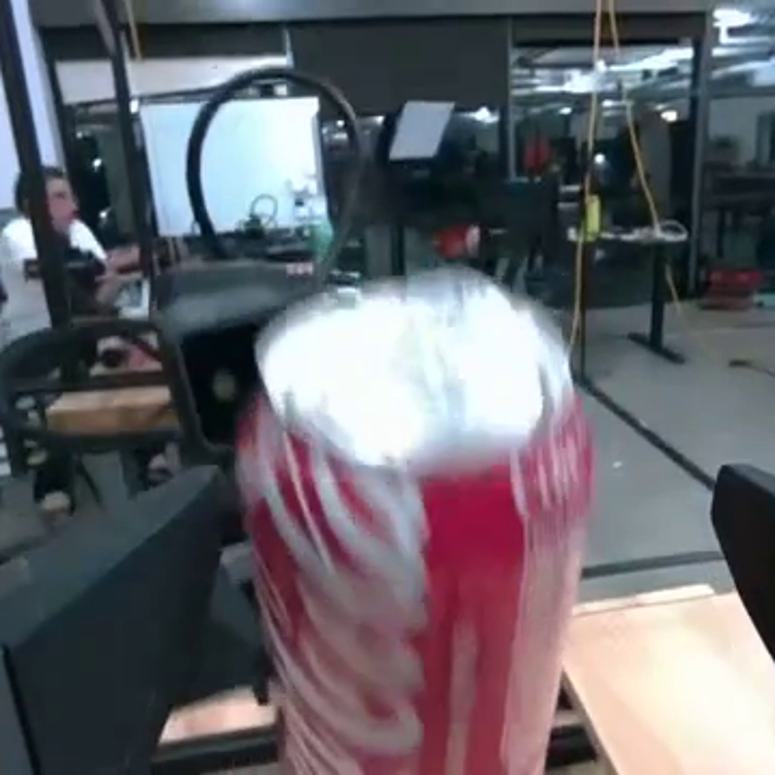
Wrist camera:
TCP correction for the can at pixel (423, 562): Left: 10 mm and down: 2 mm.
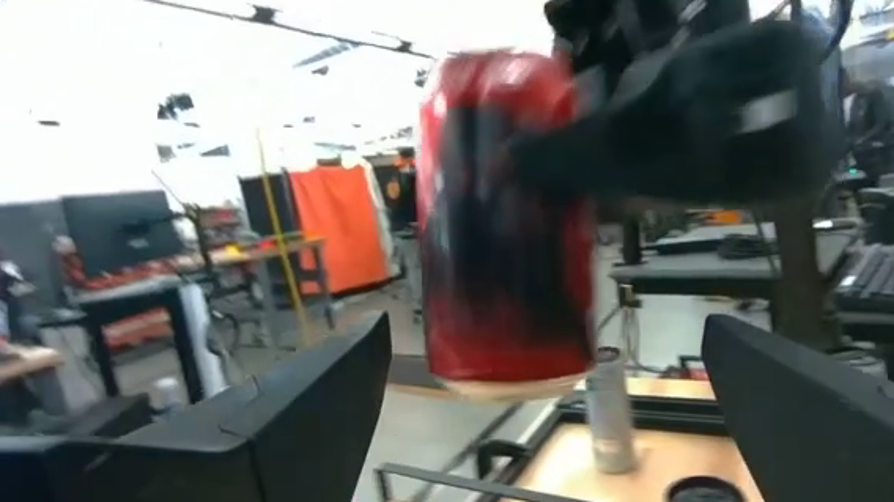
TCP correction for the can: Left: 9 mm and up: 1 mm.
